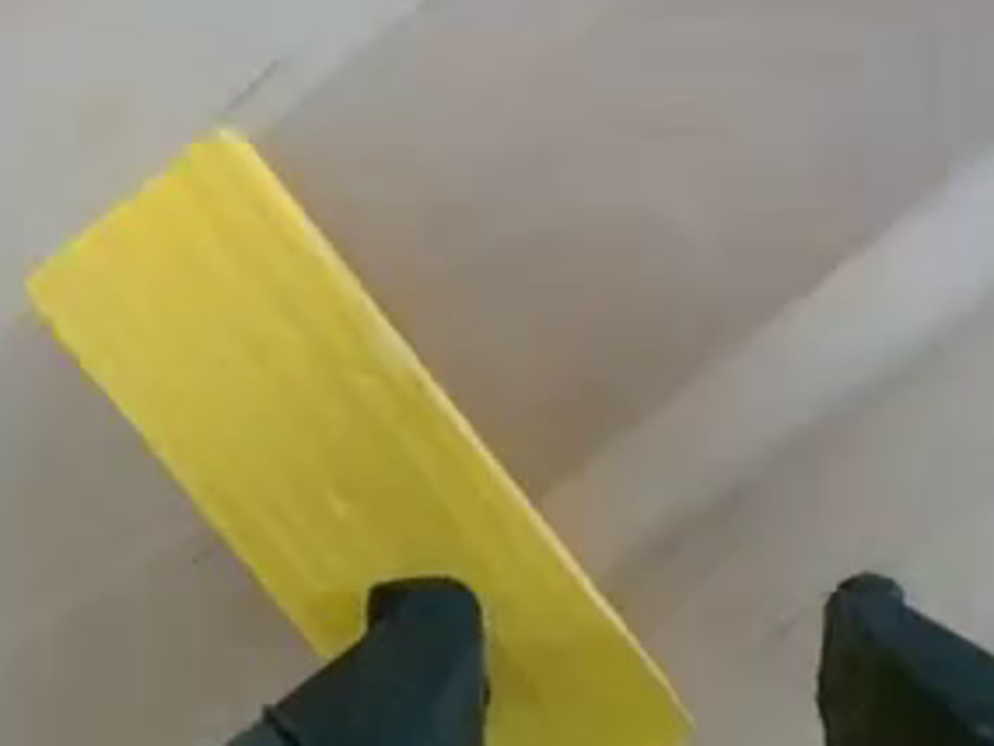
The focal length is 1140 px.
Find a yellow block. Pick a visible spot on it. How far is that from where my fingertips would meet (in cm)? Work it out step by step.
Where the fingertips would meet: at (643, 645), depth ≈ 11.0 cm
Yellow block: at (204, 302), depth ≈ 9.0 cm
Ahead = object depth - fingertip depth = 9.0 - 11.0 = -2.0 cm
Right of the fingertips ≈ -3.7 cm
Down from the fingertips ≈ -3.1 cm
Total distance = √(ahead² + right² + down²) = √((-2.0)² + (-3.7)² + (-3.1)²) = 5.2 cm
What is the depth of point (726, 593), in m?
0.104
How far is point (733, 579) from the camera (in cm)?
10.4
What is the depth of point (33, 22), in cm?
8.9
